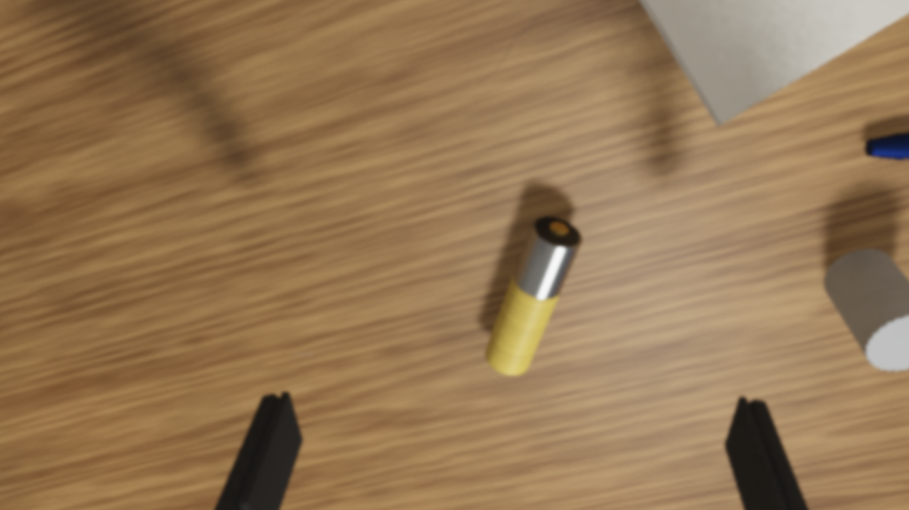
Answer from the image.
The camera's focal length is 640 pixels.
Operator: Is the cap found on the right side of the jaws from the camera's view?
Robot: yes
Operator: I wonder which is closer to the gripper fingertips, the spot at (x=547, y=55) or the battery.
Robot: battery
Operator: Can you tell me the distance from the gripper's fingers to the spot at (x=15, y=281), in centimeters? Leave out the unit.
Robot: 15.7
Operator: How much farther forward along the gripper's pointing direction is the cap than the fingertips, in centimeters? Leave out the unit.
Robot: 2.8
